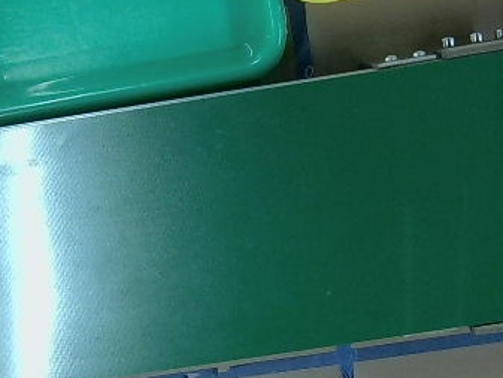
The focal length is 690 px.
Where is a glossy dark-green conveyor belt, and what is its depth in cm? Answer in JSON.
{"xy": [373, 205], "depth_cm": 37.6}
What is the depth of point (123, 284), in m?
0.387
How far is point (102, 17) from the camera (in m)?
0.418
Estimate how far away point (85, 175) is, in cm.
37.3
